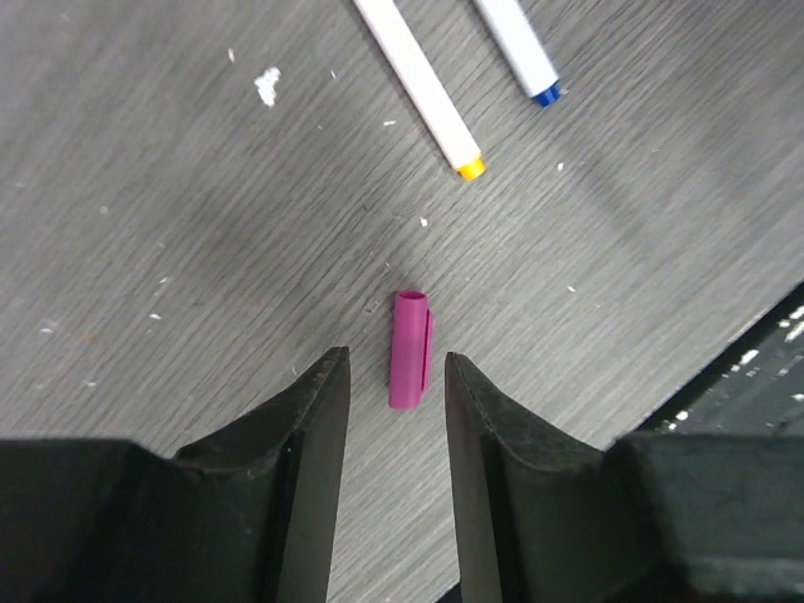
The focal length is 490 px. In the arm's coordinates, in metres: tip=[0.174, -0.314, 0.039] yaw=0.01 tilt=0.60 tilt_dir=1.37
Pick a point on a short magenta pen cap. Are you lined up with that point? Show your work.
Short magenta pen cap: pixel (411, 342)
Where the gripper would land if it went straight down: (386, 332)
Gap right in the image: about 0.008 m
Gap up in the image: about -0.003 m
Image right, in the arm's axes = (cos(yaw), sin(yaw)) = (cos(0.01), sin(0.01)) = (1.000, 0.010)
Image up, in the arm's axes = (-sin(yaw), cos(yaw)) = (-0.010, 1.000)
Move = gap right * image right + gap up * image up = 0.008 * (1.000, 0.010) + (-0.003) * (-0.010, 1.000) = (0.008, -0.003) m
Target = tip + move = (0.174, -0.314) + (0.008, -0.003) = (0.182, -0.317) m
Length of the move = sqrt(0.008^2 + (-0.003)^2) = 0.009 m
Lined up (within 0.02 m)? 0.009 < 0.02, so yes
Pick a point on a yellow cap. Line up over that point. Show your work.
Yellow cap: pixel (475, 168)
Where the gripper would land if it went straight down: (386, 332)
Gap right in the image: about 0.027 m
Gap up in the image: about 0.055 m
Image right, in the arm's axes = (cos(yaw), sin(yaw)) = (cos(0.01), sin(0.01)) = (1.000, 0.010)
Image up, in the arm's axes = (-sin(yaw), cos(yaw)) = (-0.010, 1.000)
Move = gap right * image right + gap up * image up = 0.027 * (1.000, 0.010) + 0.055 * (-0.010, 1.000) = (0.026, 0.055) m
Target = tip + move = (0.174, -0.314) + (0.026, 0.055) = (0.200, -0.259) m
Length of the move = sqrt(0.026^2 + 0.055^2) = 0.061 m
Lined up already (within 0.02 m)? 0.061 >= 0.02, so no
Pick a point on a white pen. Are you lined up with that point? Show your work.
White pen: pixel (425, 82)
Where the gripper would land if it went straight down: (386, 332)
Gap right in the image: about 0.011 m
Gap up in the image: about 0.080 m
Image right, in the arm's axes = (cos(yaw), sin(yaw)) = (cos(0.01), sin(0.01)) = (1.000, 0.010)
Image up, in the arm's axes = (-sin(yaw), cos(yaw)) = (-0.010, 1.000)
Move = gap right * image right + gap up * image up = 0.011 * (1.000, 0.010) + 0.080 * (-0.010, 1.000) = (0.010, 0.080) m
Target = tip + move = (0.174, -0.314) + (0.010, 0.080) = (0.184, -0.234) m
Length of the move = sqrt(0.010^2 + 0.080^2) = 0.081 m
Lined up (within 0.02 m)? 0.081 >= 0.02, so no
